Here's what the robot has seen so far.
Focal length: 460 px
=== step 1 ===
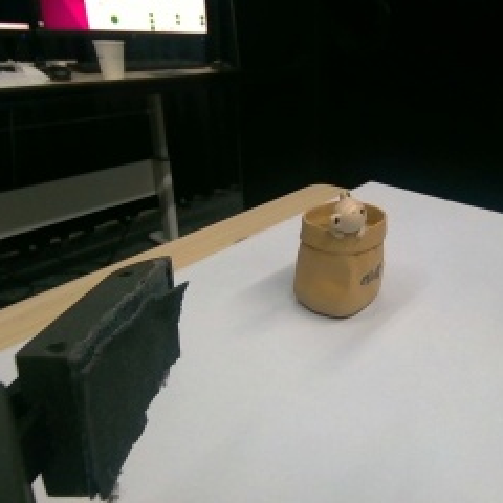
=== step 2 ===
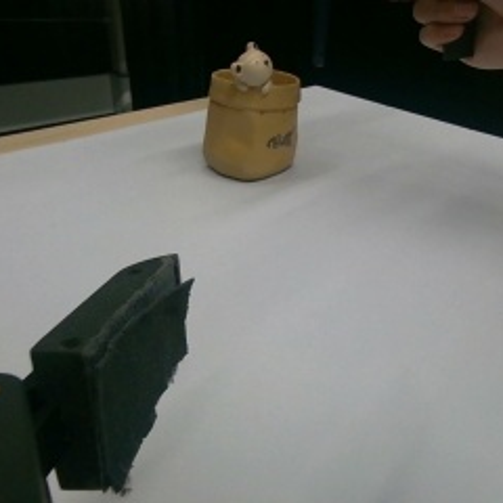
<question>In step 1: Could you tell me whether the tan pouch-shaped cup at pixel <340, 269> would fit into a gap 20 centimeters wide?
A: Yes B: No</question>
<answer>A</answer>
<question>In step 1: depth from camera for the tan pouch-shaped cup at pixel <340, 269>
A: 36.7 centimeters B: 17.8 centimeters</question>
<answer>A</answer>
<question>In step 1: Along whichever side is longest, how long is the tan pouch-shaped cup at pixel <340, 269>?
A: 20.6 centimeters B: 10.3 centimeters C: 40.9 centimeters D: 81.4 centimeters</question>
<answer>B</answer>
